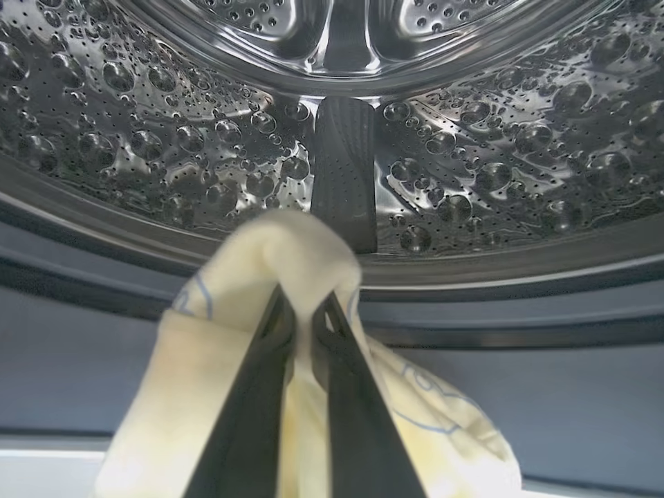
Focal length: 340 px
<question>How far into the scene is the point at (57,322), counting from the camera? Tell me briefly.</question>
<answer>13.3 cm from the camera.</answer>
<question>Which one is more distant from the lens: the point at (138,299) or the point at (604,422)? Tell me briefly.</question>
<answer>The point at (138,299), by depth.</answer>
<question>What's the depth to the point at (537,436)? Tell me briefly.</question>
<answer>Roughly 14.2 cm from the viewpoint.</answer>
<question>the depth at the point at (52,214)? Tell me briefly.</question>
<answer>14.6 cm.</answer>
